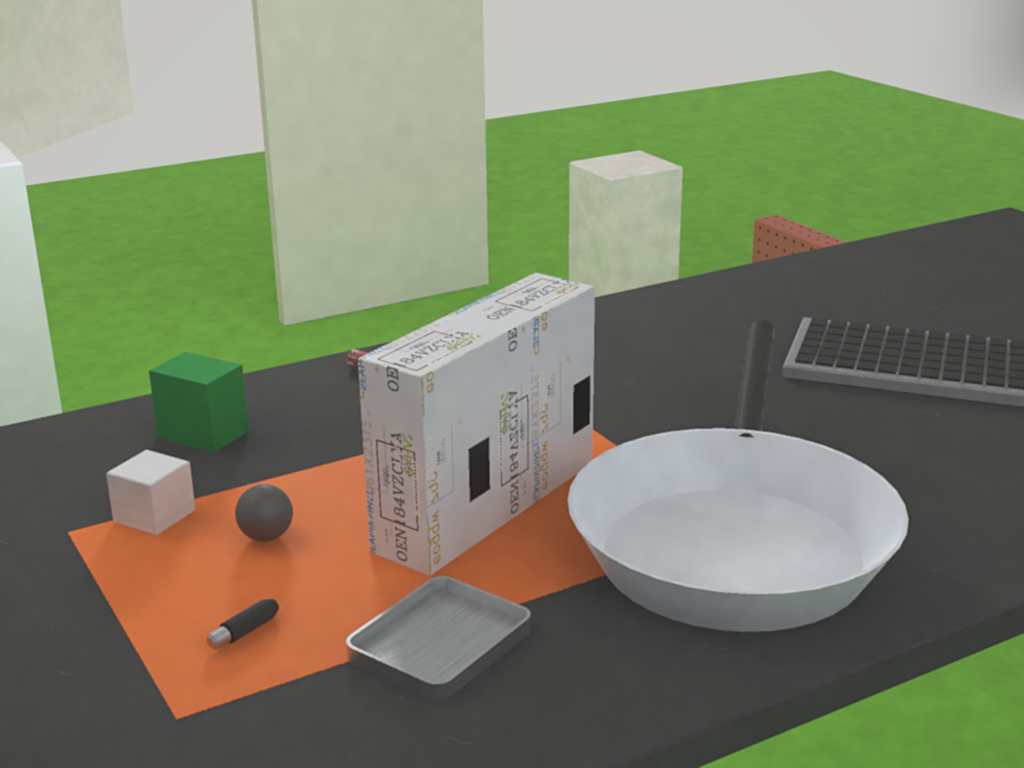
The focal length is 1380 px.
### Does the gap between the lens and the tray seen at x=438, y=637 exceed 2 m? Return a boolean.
False

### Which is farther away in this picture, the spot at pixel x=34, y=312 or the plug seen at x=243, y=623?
spot at pixel x=34, y=312

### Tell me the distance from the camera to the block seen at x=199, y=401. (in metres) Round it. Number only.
1.16

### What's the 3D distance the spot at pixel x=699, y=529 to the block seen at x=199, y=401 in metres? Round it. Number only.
0.43

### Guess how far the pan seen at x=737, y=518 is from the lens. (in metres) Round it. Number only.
1.05

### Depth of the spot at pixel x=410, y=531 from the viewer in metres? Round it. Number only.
0.98

